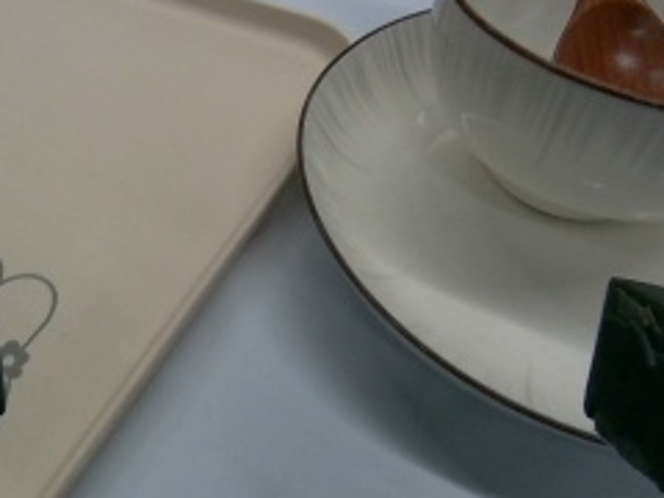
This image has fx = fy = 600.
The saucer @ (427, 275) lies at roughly 19.1 cm from the camera.
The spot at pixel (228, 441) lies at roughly 15.9 cm from the camera.
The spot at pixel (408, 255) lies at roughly 19.5 cm from the camera.
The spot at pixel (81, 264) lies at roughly 18.5 cm from the camera.
